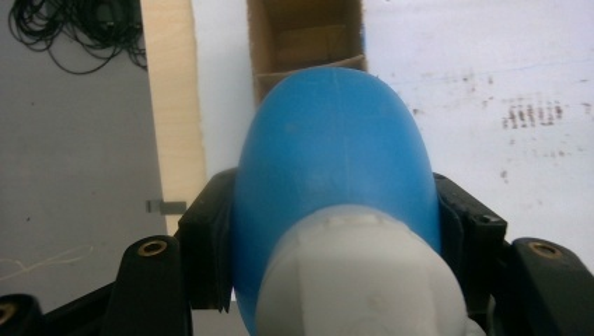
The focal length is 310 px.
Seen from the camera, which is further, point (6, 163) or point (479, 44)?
point (6, 163)

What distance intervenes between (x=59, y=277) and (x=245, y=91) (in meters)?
1.328

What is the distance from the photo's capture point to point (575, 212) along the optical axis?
0.397 metres

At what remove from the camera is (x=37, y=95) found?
119.5 centimetres

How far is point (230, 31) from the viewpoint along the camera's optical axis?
43.7 cm

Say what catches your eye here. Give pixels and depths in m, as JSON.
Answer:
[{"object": "box", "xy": [308, 42], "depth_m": 0.418}]

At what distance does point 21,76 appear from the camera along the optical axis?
119.7 cm

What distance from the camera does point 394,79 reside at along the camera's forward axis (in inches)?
16.19

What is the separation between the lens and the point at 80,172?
46.97 inches

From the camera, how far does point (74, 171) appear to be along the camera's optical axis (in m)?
1.196

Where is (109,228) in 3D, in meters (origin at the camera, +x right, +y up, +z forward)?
(-0.741, -0.240, 1.195)

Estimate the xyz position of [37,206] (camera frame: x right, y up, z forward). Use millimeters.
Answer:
(-1061, -156, 1229)

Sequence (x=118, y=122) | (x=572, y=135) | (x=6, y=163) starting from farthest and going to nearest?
(x=6, y=163) → (x=118, y=122) → (x=572, y=135)

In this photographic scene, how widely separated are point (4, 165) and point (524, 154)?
171.1cm

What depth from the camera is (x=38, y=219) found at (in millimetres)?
1232

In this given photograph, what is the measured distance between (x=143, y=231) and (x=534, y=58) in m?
1.263

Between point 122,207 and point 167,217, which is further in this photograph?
point 122,207

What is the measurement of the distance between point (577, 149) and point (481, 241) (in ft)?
1.475
